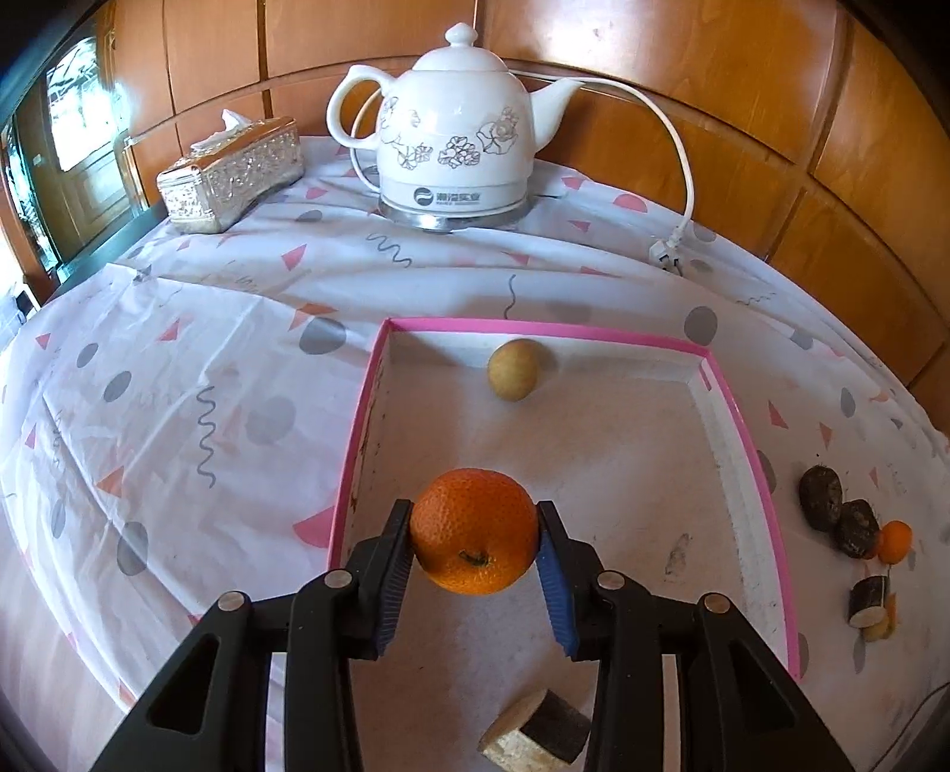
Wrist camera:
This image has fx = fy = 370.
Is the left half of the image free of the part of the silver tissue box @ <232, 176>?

No.

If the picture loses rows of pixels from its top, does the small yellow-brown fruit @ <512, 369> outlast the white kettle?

Yes.

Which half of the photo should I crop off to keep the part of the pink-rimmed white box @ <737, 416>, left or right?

Left.

